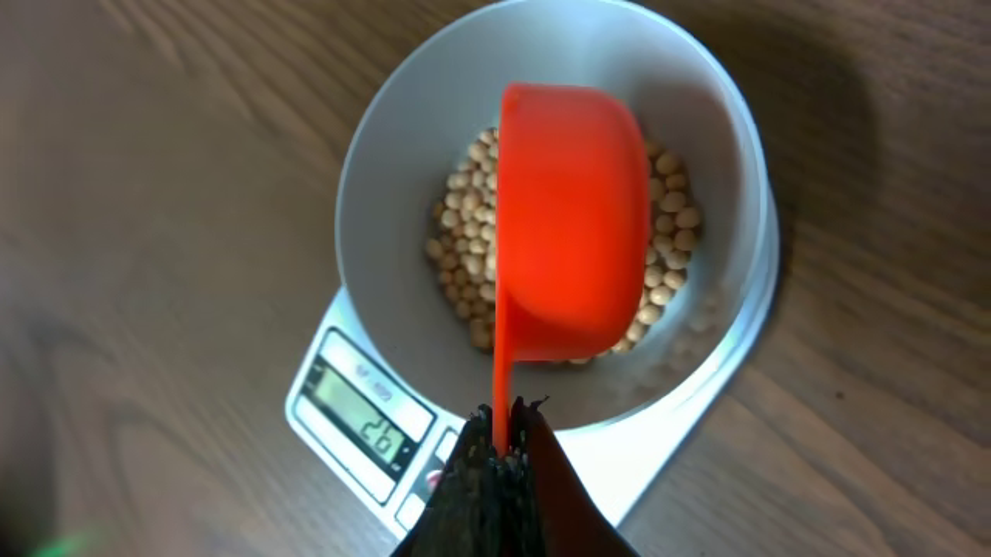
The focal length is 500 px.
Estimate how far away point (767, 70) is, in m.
0.190
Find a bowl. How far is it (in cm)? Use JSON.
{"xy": [596, 44], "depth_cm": 13.9}
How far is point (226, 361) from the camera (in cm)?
28.9
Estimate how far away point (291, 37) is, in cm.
28.3
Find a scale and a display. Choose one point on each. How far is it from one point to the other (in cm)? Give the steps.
Scale: at (380, 433), depth ~ 22.5 cm
Display: at (335, 393), depth ~ 23.5 cm
Offset in the image plane ~ 2.8 cm
Depth offset = 23.5 - 22.5 = 1.0 cm
Distance = sqrt(offset in the image plane**2 + depth offset**2) = sqrt(2.8**2 + 1.0**2) = 3.0 cm
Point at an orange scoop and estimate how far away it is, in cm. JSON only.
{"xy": [573, 232], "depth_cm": 9.2}
